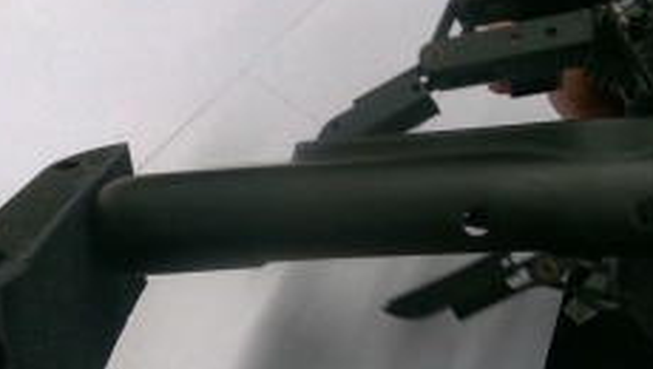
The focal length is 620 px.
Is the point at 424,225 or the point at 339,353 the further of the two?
the point at 339,353

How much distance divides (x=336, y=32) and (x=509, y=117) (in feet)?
0.39

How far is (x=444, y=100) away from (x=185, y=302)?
204 millimetres

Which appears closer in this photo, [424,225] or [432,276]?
[424,225]

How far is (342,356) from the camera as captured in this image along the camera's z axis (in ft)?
0.81

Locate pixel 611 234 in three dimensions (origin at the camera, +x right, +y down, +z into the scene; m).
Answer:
(0.036, 0.006, 0.077)

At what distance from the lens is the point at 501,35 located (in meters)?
0.18

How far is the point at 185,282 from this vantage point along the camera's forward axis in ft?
0.80

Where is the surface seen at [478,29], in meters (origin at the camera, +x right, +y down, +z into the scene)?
(0.048, -0.048, 0.196)

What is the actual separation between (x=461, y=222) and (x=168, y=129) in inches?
8.88

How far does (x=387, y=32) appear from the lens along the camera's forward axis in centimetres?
38.9

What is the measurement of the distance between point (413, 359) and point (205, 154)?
129 millimetres

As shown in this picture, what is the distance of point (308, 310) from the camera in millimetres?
253

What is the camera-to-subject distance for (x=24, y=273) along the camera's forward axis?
73mm

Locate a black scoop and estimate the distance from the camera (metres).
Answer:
(421,197), 0.081 metres

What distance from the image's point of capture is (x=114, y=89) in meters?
0.29

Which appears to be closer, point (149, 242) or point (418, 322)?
point (149, 242)

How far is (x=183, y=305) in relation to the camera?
0.24 metres
